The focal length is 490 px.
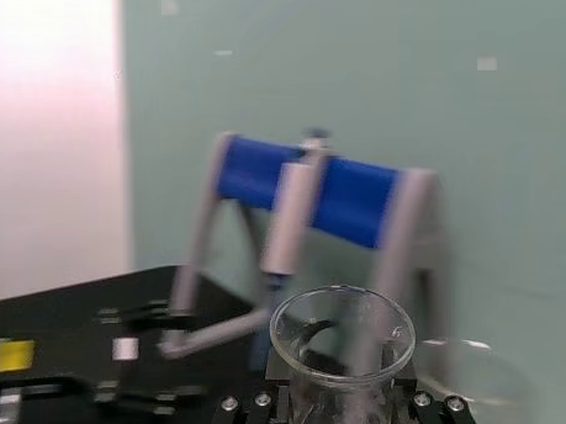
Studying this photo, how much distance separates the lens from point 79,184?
104.5 centimetres

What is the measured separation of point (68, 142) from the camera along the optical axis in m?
1.011

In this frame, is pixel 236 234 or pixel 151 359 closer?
pixel 151 359

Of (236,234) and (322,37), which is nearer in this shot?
(322,37)

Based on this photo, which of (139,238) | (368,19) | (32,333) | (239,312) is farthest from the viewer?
(139,238)

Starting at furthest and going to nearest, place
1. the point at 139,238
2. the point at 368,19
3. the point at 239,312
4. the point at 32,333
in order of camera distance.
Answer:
1. the point at 139,238
2. the point at 239,312
3. the point at 368,19
4. the point at 32,333

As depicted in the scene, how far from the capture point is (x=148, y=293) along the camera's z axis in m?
0.784

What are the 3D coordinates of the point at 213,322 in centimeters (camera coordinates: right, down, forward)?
(-9.8, 15.8, 70.5)

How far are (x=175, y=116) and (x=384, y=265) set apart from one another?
24.02 inches

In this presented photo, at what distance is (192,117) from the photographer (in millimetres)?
834

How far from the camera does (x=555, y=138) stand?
372mm

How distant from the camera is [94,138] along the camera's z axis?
1036 mm

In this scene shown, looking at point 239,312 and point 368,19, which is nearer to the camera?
point 368,19

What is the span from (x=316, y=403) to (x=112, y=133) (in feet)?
3.318

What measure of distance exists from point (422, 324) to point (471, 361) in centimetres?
5.3

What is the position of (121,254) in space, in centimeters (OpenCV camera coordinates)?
(-36.9, 9.8, 114.0)

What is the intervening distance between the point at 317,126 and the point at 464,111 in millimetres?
202

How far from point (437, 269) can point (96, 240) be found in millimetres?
879

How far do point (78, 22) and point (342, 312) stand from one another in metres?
0.985

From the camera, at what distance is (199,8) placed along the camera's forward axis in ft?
2.538

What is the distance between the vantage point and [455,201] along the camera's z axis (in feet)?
1.487

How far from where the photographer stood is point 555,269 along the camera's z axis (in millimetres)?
385

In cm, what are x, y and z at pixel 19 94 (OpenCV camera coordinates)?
(-49.5, -22.2, 94.1)
